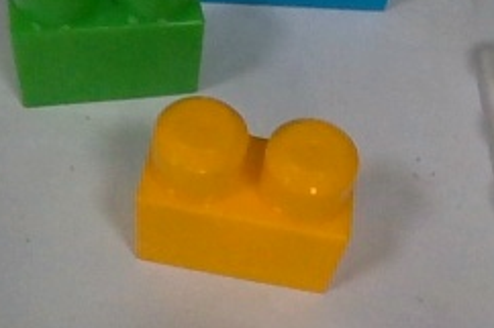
The photo places the yellow block @ x=245, y=192 at a depth of 23.6 cm.
The width of the yellow block @ x=245, y=192 is 6.1 cm.
